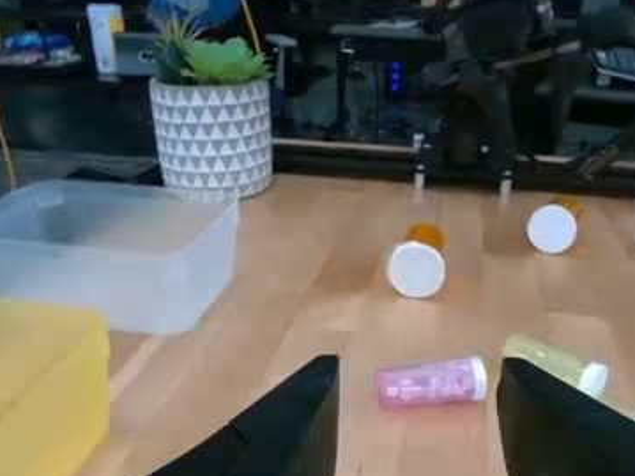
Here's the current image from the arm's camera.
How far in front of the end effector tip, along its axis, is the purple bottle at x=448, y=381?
8.0 inches.
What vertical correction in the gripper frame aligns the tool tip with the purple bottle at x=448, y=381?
4.5 inches down.
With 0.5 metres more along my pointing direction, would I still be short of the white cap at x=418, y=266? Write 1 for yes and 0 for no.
0
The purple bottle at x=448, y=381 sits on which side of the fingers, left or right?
Right.
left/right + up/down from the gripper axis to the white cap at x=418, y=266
1.1 inches right, 3.3 inches down.
